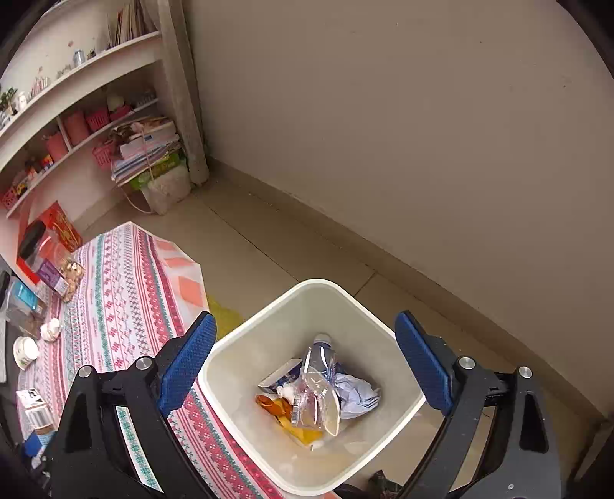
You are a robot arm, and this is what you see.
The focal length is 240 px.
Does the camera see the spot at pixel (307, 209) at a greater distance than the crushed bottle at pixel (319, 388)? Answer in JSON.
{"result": true}
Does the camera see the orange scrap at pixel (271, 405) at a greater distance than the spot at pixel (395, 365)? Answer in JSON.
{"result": true}
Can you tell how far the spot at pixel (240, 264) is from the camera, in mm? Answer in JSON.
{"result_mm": 681}
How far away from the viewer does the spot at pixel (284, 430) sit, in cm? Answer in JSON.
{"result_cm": 37.1}
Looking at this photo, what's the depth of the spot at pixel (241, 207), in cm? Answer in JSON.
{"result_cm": 85.5}
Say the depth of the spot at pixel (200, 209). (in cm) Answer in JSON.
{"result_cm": 87.6}
